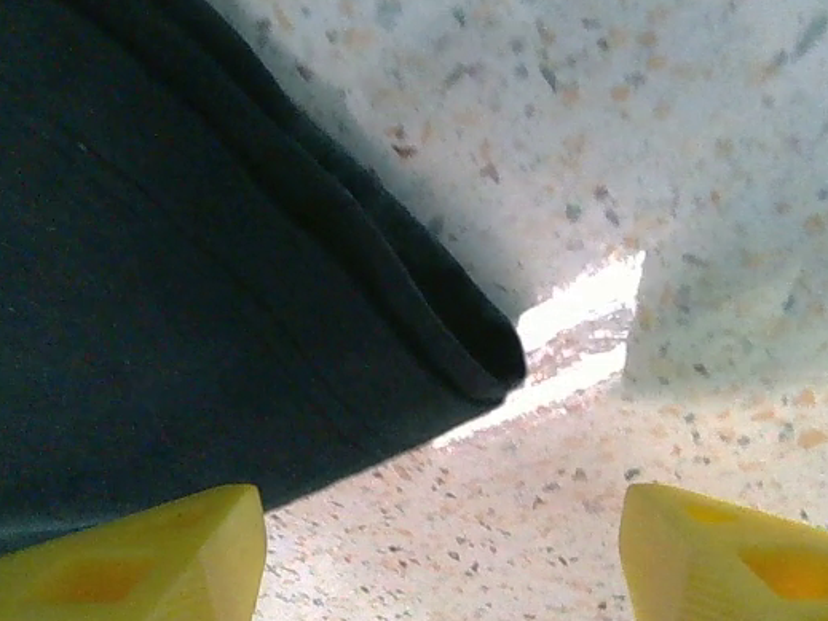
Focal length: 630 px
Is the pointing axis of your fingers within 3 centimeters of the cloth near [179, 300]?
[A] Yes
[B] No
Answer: B
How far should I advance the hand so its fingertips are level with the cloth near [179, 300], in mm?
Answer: 24 millimeters.
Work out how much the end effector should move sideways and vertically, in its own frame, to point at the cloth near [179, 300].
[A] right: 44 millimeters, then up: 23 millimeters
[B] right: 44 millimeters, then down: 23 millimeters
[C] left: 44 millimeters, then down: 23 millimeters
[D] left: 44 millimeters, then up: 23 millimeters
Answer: D
